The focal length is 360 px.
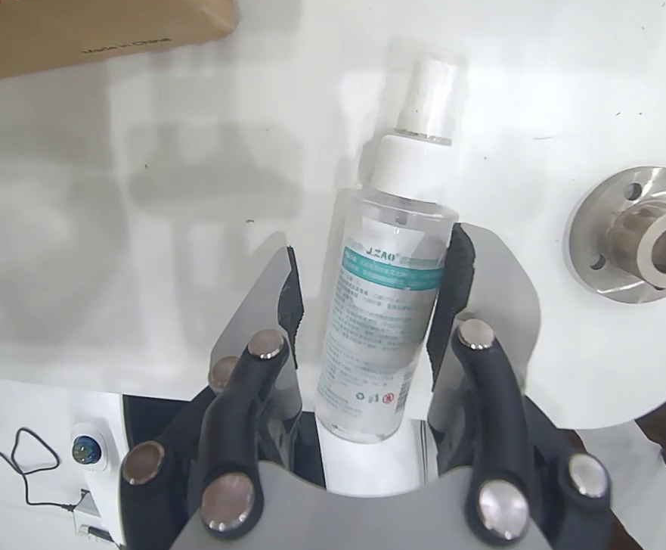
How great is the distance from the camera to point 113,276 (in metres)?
0.180

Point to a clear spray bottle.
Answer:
(387, 295)

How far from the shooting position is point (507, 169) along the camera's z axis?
13.4 centimetres

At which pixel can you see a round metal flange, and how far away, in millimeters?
(648, 242), 112 millimeters

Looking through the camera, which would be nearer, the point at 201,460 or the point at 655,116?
the point at 201,460

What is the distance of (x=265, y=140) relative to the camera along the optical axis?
0.147m

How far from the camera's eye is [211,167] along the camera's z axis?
6.09 inches

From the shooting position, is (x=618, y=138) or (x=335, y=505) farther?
(x=618, y=138)

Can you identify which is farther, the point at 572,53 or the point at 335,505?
the point at 572,53

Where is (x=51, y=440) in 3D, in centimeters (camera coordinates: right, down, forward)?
(-77.9, 45.6, 106.8)

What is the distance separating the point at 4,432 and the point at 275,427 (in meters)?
1.426

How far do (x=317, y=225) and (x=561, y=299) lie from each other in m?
0.111

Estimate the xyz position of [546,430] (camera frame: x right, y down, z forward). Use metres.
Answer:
(0.044, 0.033, 0.072)

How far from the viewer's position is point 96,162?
0.533 feet

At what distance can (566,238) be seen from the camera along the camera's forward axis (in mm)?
139

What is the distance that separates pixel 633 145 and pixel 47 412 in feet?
4.394

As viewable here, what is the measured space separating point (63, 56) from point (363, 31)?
0.110 meters

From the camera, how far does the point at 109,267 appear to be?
179 mm

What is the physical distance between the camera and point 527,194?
0.445 ft
